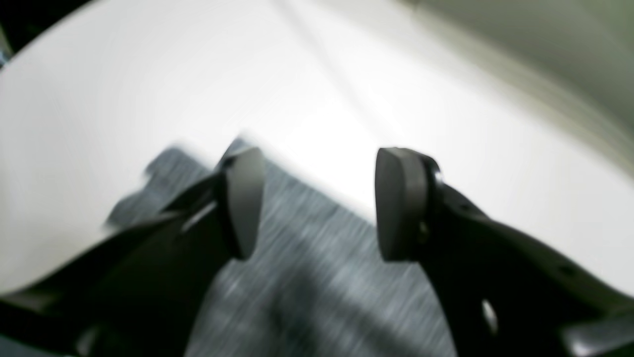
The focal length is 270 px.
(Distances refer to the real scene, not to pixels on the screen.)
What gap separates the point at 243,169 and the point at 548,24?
0.456 metres

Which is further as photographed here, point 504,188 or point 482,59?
point 482,59

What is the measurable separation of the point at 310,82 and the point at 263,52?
55 mm

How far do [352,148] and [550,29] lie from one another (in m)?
0.345

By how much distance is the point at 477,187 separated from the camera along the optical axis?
24.5 cm

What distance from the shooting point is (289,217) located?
179 mm

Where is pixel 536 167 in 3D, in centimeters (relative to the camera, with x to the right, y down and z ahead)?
(22.5, -1.4, 28.1)

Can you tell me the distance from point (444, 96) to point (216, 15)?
0.252 m

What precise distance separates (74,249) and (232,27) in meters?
0.229

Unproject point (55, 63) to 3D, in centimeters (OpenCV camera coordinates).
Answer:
(-20.1, -8.8, 19.8)

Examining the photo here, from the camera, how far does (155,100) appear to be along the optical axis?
0.670 ft

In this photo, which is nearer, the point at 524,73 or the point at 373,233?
the point at 373,233

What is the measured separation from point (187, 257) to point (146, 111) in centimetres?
17.4

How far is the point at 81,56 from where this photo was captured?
0.681ft

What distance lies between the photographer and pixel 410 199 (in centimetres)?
8.1

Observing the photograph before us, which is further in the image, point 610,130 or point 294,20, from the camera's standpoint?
point 610,130

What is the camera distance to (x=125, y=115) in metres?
0.192

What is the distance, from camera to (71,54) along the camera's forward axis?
0.675ft

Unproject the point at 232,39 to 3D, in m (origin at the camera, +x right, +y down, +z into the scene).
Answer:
(-0.086, -0.135, 0.255)

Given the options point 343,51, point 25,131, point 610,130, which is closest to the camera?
point 25,131

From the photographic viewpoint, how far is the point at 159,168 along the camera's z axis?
7.05 inches

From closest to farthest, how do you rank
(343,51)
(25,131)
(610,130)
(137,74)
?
(25,131) < (137,74) < (343,51) < (610,130)

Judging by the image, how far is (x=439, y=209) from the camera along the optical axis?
0.263 ft
